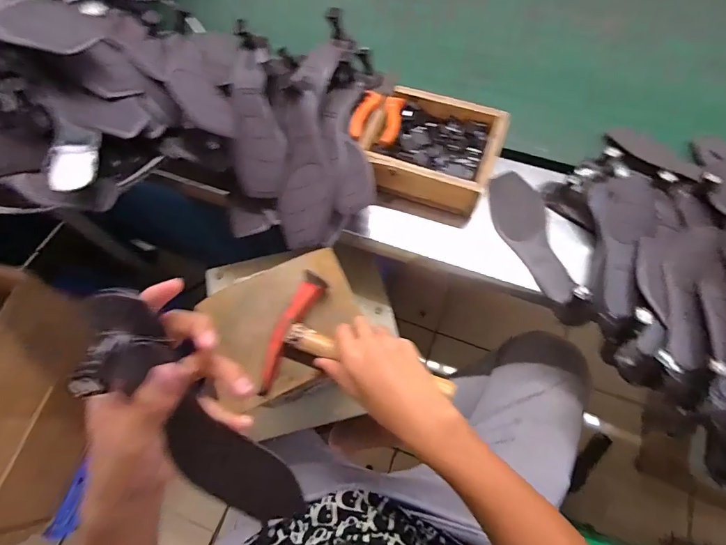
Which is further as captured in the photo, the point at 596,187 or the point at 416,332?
the point at 416,332

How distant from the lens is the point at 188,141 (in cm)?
56.1

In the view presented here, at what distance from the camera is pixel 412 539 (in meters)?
0.44

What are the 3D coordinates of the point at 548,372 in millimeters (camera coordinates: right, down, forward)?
(278, 150, 593)

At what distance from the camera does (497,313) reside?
1205 millimetres

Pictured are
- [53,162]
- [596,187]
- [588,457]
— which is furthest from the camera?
[588,457]

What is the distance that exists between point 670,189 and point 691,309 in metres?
0.20

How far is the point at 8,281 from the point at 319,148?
91.7 cm

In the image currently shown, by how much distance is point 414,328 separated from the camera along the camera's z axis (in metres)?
1.29

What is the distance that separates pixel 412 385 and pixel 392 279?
35.24 inches

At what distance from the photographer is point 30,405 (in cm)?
76.5

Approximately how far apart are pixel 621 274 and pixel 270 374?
443mm

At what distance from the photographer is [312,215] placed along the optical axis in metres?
0.53

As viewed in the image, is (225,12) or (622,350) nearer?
(622,350)

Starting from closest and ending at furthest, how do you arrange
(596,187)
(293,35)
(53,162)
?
(53,162), (596,187), (293,35)

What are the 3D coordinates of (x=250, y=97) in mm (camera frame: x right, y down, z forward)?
(-155, -241, 547)

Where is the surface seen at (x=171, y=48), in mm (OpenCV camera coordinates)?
(-268, -313, 555)

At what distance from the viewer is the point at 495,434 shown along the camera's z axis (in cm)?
54.5

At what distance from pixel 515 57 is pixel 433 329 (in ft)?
2.63

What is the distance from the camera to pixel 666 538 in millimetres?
1043

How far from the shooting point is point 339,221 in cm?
56.3

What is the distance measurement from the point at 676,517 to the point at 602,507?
0.572 feet

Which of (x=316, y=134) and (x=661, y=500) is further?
(x=661, y=500)
